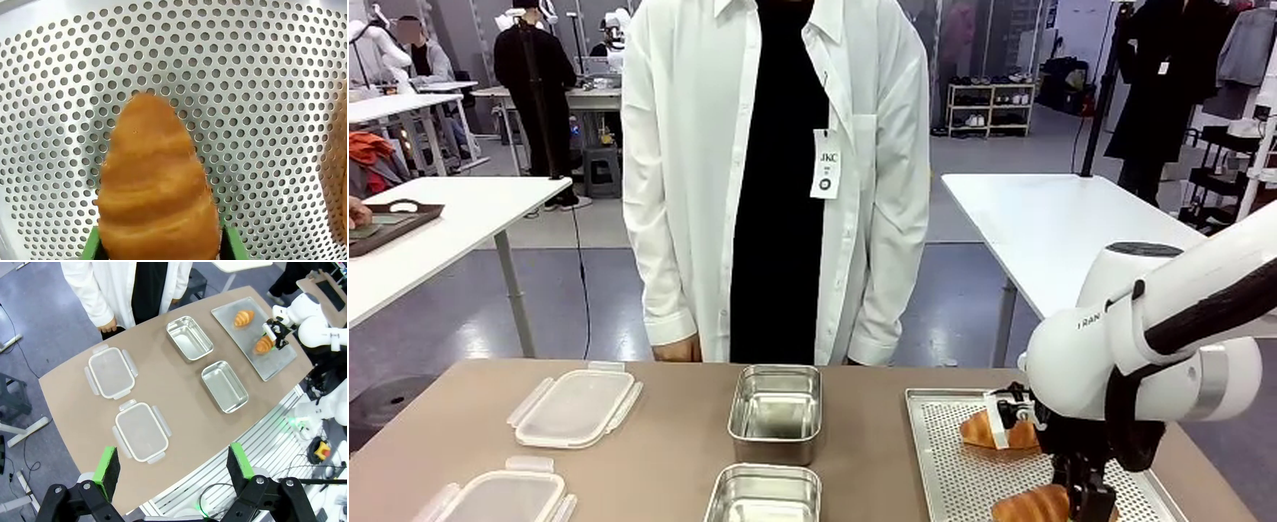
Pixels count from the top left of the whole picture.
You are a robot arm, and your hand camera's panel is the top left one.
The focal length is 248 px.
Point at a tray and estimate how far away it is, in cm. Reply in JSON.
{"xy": [253, 79], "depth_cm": 12.8}
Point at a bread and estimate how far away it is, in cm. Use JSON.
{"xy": [156, 203], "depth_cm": 10.9}
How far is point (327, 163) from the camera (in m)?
0.145
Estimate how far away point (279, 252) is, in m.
0.169
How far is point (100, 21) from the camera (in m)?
0.117
